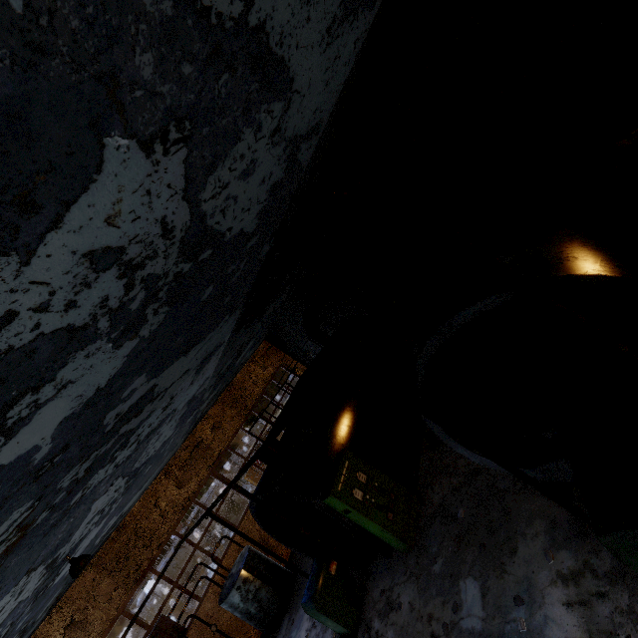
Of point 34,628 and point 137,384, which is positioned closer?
point 137,384

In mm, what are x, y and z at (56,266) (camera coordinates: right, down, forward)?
(-1850, -368, 2246)

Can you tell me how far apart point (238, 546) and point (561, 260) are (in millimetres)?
15825

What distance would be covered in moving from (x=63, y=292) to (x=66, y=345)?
681 mm

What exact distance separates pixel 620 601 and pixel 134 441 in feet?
27.6

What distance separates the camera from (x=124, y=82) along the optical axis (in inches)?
74.3

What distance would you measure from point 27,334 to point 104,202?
3.76 ft

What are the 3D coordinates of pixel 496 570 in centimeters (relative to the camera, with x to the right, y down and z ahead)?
(314, 444, 562)

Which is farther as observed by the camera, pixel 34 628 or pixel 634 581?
pixel 34 628

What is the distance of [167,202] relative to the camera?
297 centimetres

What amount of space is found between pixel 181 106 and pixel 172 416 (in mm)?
8694

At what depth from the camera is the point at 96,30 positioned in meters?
1.59

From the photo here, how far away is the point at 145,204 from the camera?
270cm

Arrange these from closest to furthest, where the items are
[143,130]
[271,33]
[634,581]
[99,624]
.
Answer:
[143,130], [271,33], [634,581], [99,624]

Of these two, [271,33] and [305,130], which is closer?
[271,33]

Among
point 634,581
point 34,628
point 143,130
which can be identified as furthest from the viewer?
point 34,628

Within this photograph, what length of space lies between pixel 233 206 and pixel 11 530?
5124 mm

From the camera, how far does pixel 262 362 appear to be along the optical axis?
20859mm

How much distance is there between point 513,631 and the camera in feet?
15.9

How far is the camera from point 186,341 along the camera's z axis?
6.09 m

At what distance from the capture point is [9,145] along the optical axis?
1.55 m

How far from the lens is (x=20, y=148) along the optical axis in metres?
1.60

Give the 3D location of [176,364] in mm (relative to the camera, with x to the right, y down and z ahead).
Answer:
(-2851, 910, 6402)
